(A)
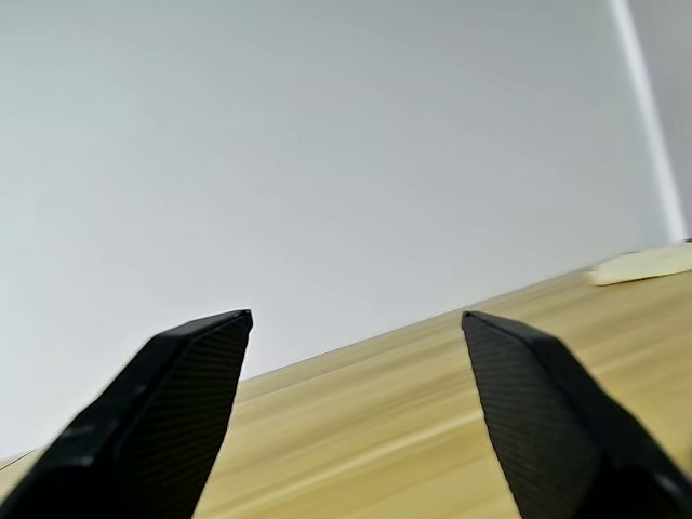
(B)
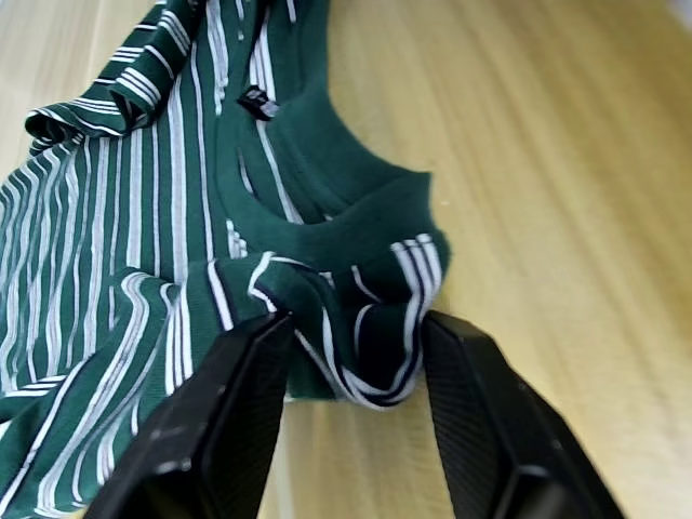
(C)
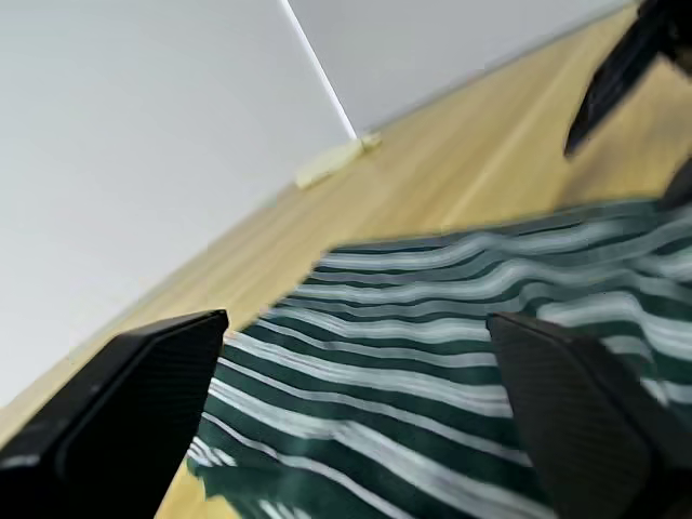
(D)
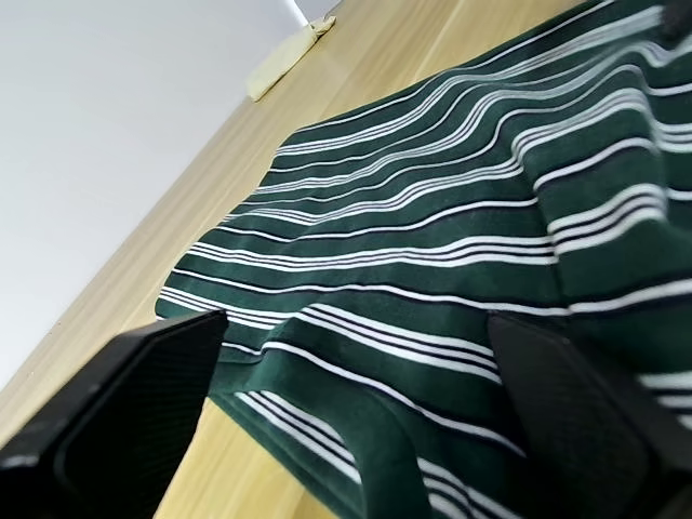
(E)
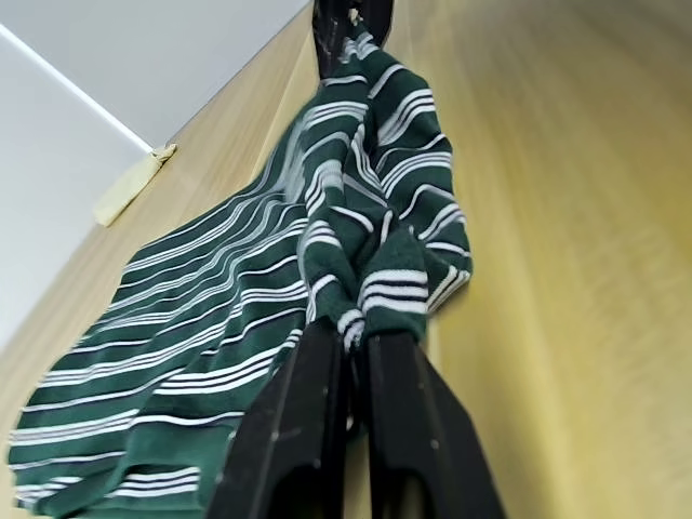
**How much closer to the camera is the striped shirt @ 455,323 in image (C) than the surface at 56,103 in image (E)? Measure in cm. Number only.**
53.0

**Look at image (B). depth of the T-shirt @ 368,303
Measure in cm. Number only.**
11.4

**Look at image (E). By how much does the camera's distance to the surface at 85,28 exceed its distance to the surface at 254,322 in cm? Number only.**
52.2

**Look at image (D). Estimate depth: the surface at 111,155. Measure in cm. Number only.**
57.2

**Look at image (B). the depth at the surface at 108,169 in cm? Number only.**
23.0

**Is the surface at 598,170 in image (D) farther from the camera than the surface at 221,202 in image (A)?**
nope

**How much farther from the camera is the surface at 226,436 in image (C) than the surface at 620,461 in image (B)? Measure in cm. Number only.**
9.9

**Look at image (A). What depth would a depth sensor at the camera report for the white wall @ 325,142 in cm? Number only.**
58.1

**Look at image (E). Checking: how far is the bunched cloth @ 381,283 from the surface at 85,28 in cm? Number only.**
96.2

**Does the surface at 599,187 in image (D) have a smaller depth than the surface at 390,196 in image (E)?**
yep

